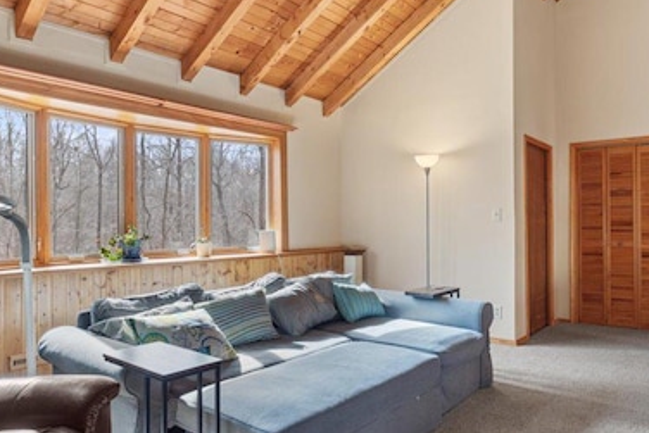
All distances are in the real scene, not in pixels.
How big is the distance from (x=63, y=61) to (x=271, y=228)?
7.94 ft

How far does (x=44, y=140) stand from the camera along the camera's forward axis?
3.75 m

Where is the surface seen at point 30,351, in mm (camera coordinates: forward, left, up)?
(2423, 1369, -629)

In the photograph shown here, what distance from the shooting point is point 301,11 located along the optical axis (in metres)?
4.23

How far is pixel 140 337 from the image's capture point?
252 centimetres

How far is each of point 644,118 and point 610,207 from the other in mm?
978

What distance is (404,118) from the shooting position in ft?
17.4

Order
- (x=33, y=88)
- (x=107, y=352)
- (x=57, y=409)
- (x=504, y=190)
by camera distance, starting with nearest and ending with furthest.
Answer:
(x=57, y=409) → (x=107, y=352) → (x=33, y=88) → (x=504, y=190)

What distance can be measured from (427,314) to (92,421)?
2438 mm

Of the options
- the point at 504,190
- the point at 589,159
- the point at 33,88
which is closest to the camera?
the point at 33,88

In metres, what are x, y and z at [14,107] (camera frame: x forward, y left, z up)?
(3.61, 2.16, 0.76)

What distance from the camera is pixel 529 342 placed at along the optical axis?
4623 mm

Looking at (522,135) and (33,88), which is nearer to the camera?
(33,88)

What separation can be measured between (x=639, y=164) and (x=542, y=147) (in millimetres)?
998

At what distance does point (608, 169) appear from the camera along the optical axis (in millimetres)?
5261

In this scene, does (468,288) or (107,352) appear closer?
(107,352)

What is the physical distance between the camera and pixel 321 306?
3591mm

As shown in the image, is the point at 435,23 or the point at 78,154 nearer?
the point at 78,154

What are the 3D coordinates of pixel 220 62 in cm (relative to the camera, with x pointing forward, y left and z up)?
(466, 95, 141)

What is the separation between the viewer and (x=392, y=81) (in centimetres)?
540

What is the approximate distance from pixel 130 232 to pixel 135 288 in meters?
0.48

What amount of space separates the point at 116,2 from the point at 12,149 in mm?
1266

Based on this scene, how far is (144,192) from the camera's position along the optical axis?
14.4ft
